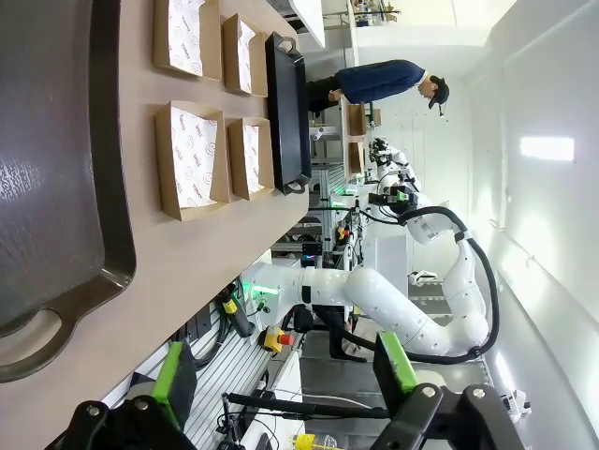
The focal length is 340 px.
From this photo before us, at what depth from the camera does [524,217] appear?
3.002 metres

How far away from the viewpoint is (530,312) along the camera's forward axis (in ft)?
9.084

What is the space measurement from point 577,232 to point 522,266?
3.393ft

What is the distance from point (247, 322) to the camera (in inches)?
34.49

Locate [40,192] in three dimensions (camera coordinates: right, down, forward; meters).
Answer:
(-0.211, -0.030, 0.219)

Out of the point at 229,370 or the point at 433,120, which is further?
the point at 433,120

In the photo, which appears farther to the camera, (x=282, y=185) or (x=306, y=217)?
(x=306, y=217)

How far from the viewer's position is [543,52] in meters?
2.205

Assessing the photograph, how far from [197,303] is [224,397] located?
13.46 inches

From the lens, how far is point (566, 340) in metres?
2.068

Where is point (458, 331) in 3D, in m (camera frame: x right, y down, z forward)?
(0.440, 0.281, 0.839)

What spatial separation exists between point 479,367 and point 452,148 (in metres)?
2.914

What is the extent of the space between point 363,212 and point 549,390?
93.32 inches

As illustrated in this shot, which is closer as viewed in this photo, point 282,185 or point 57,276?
point 57,276

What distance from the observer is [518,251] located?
3.115m

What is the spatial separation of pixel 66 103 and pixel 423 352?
0.933 m

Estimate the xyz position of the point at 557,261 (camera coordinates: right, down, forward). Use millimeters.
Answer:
(2270, 278, 2361)

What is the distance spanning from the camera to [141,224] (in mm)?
354

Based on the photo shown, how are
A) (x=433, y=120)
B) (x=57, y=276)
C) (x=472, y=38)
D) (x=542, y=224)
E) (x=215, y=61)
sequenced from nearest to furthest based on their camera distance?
(x=57, y=276)
(x=215, y=61)
(x=542, y=224)
(x=472, y=38)
(x=433, y=120)

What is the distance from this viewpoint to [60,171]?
23.8 centimetres

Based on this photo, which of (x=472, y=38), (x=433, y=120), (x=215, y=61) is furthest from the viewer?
(x=433, y=120)

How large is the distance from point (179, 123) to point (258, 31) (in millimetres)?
333

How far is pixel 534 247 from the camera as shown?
2.786 m
